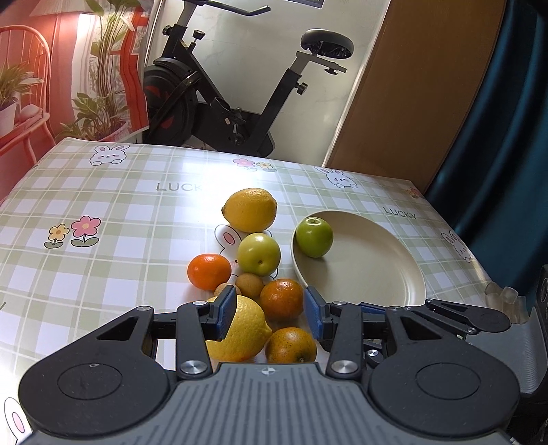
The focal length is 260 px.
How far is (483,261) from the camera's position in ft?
1.481

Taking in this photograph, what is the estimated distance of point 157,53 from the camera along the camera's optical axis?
1.061 metres

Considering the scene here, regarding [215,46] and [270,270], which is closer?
[270,270]

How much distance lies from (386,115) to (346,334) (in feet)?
2.176

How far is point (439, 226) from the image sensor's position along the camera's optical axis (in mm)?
485

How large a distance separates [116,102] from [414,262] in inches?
44.70

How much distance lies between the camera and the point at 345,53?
72.6 cm

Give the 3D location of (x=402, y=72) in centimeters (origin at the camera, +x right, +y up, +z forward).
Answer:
(33.5, 39.9, 48.9)

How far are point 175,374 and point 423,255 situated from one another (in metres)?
0.438

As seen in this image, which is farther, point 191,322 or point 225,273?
point 225,273

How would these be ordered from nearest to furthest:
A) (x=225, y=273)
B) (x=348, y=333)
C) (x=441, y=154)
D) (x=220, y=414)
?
(x=220, y=414) < (x=348, y=333) < (x=225, y=273) < (x=441, y=154)

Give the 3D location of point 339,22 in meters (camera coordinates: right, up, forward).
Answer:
(0.322, 0.963, 0.852)

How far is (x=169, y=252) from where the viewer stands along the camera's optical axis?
266mm

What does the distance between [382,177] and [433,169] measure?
0.610 feet

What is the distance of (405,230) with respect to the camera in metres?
0.428

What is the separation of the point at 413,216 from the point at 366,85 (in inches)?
13.80

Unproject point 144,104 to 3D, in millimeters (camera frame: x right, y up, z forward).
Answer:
(-570, 578, 964)

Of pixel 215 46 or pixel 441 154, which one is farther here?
pixel 215 46

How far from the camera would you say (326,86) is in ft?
3.485

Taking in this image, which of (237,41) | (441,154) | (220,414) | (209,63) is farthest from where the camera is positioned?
(209,63)

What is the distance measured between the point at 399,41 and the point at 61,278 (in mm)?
784

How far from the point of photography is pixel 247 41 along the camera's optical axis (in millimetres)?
1018

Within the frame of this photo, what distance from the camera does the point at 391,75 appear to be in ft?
1.658
